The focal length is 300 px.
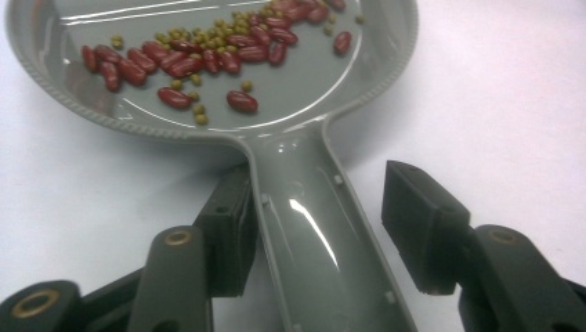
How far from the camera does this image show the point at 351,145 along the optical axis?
13.7cm

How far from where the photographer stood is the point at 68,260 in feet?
0.349

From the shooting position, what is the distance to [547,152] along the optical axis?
0.145 m

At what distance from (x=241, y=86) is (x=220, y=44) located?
28mm

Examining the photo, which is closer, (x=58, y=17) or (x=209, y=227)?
(x=209, y=227)

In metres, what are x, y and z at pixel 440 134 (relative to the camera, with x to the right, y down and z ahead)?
(0.071, -0.015, 0.145)

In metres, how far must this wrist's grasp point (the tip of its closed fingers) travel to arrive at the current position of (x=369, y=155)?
0.036

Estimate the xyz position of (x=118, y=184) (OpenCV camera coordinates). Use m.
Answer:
(-0.070, 0.007, 0.120)

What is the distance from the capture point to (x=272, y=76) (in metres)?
0.144

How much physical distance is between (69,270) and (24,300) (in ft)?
0.211

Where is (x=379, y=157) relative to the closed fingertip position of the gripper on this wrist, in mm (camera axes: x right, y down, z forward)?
(30, -12, 23)

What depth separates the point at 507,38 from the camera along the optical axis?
0.182 metres

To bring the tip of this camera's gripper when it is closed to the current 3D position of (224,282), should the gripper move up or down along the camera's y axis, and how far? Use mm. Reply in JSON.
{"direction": "down", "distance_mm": 20}

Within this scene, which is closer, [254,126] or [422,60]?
[254,126]

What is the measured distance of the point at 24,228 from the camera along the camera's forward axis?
110mm

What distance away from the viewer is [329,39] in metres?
0.167

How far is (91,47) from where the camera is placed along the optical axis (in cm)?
13.6

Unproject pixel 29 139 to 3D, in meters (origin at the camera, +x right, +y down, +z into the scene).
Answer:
(-0.112, -0.012, 0.126)

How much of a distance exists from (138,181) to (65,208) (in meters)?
0.028

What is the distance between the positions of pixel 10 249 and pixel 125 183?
43mm

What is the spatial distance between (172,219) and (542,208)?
0.158 meters

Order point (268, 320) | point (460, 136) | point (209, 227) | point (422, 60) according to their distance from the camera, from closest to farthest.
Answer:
point (209, 227) < point (268, 320) < point (460, 136) < point (422, 60)

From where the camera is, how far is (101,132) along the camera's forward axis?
0.122m

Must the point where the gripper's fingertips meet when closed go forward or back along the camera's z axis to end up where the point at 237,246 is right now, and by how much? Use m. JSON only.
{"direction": "back", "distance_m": 0.043}

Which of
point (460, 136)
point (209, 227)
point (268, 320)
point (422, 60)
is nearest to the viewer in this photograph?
point (209, 227)

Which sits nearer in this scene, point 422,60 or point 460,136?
point 460,136

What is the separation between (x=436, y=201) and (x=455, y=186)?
7.1 centimetres
